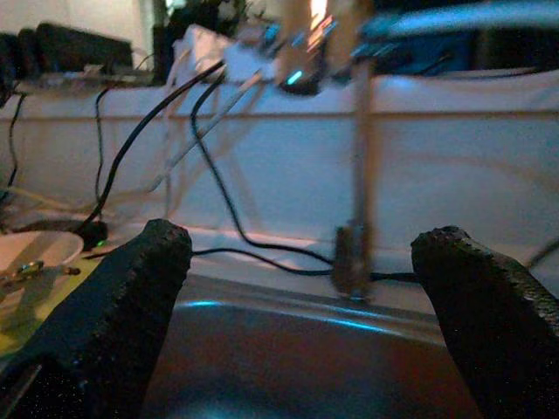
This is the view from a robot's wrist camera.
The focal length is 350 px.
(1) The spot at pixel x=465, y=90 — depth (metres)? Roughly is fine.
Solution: Maybe 0.32 m.
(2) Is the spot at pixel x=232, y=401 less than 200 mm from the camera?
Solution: no
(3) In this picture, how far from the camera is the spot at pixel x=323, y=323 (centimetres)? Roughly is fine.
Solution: It's about 37 cm away.
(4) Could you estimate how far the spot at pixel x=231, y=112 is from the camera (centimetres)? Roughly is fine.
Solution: Around 41 cm.
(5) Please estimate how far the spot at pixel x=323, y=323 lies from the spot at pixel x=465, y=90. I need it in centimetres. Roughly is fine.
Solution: About 27 cm.
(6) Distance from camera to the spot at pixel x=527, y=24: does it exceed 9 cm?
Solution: yes
